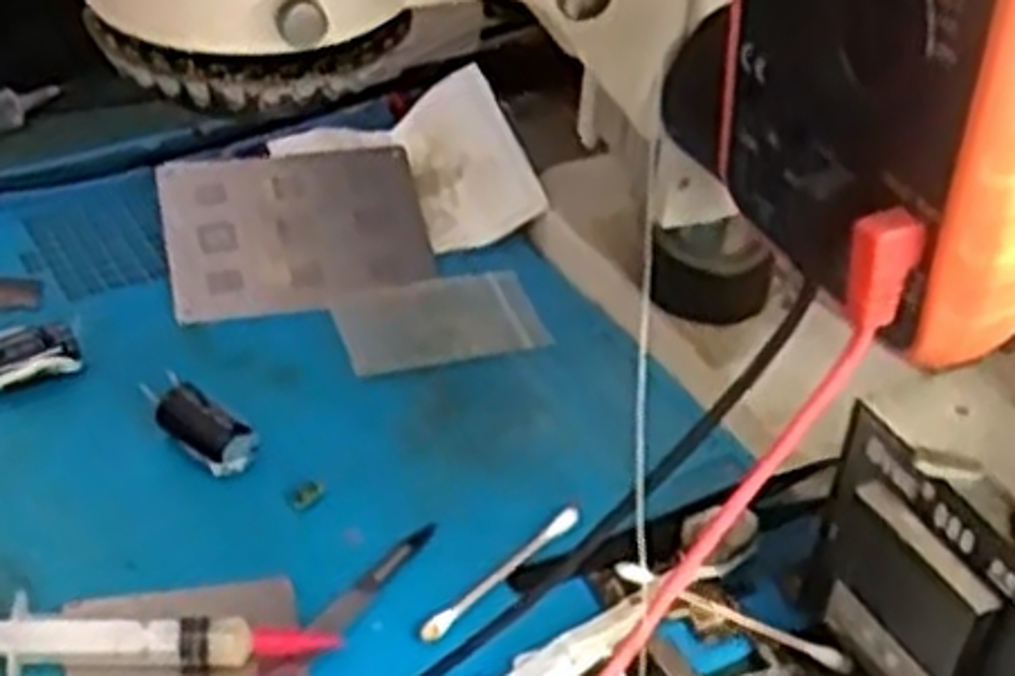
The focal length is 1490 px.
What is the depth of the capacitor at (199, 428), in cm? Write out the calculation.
Endpoints: (156, 393), (251, 465)
True span ≈ 3.9 cm
Span in pixels = √((251 - 156)² + (465 - 393)²) = 119 px
Distance = focal length × true span / span in pixels = 1490 × 3.9 / 119 = 48.8 cm
